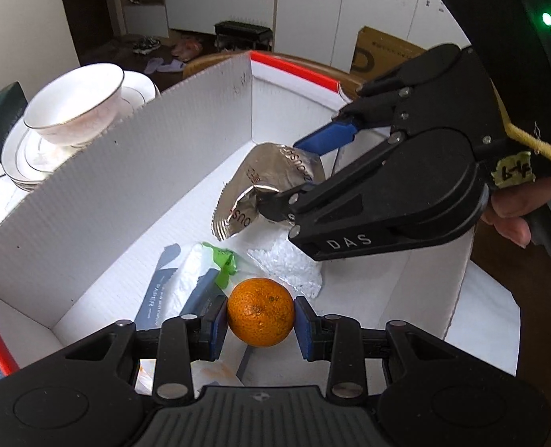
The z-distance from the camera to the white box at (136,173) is 7.9 inches.
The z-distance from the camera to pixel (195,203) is 10.3 inches.
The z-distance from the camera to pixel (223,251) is 7.2 inches.
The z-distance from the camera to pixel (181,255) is 7.4 inches.
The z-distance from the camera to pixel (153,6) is 72.7 inches.
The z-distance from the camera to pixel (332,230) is 4.4 inches.
